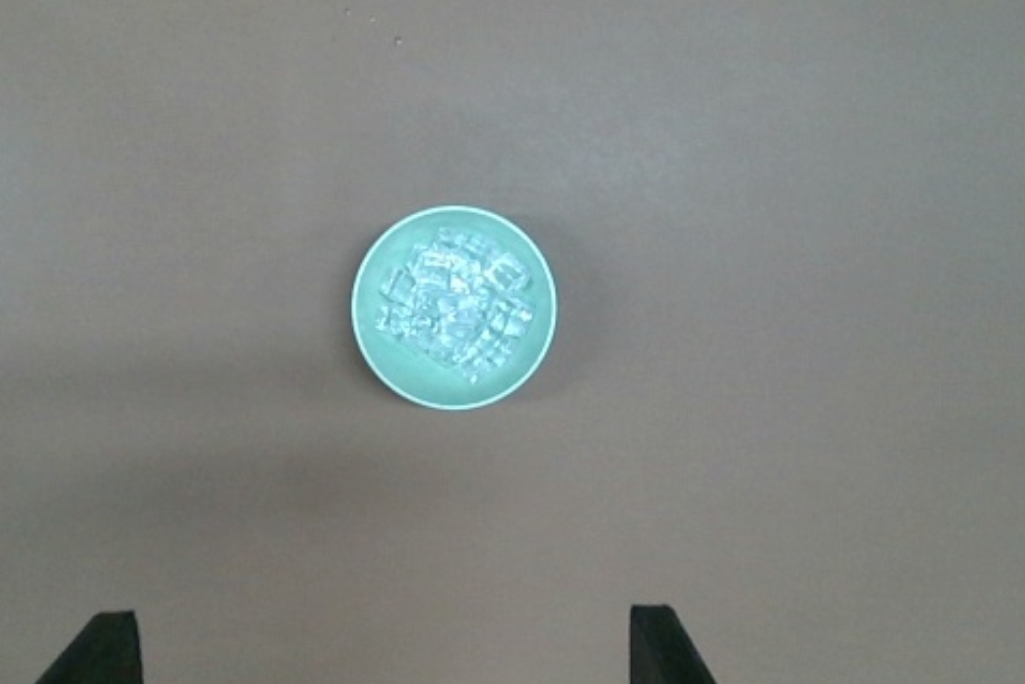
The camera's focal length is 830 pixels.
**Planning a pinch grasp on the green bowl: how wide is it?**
~0.137 meters

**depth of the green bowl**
~0.573 meters

